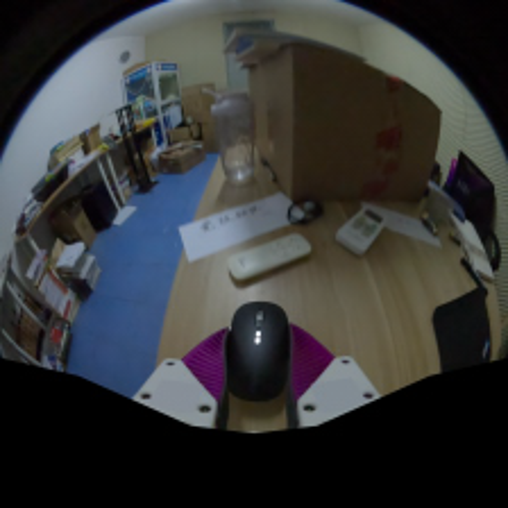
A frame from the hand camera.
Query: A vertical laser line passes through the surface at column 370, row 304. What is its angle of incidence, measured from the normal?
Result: 0°.
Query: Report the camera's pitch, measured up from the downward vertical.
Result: 42°.
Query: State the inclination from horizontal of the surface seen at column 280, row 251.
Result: 1°.
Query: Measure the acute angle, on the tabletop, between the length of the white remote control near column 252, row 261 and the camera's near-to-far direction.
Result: 70°.
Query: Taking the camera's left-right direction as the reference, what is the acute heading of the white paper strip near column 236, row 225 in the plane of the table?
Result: 27°.
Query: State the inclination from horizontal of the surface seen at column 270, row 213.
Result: 1°.
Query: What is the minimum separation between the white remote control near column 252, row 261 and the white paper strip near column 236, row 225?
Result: 35 millimetres.
